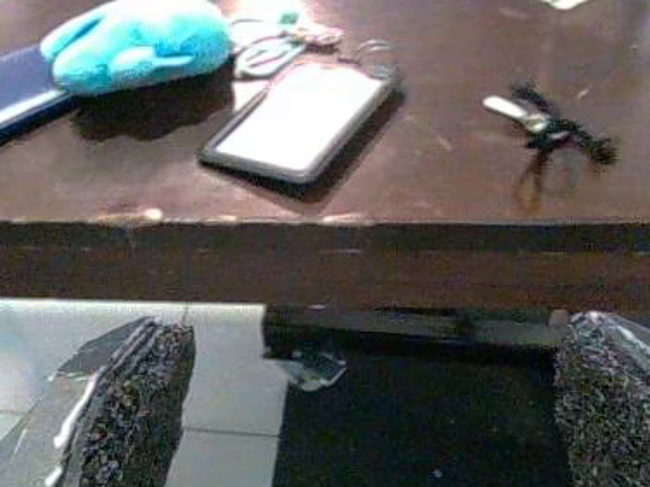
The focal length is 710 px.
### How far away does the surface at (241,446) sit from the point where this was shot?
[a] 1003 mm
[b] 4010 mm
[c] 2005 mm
[a]

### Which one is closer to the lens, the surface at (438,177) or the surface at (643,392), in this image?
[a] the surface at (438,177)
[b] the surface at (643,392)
[b]

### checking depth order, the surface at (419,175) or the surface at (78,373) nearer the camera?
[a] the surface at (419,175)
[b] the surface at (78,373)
[b]

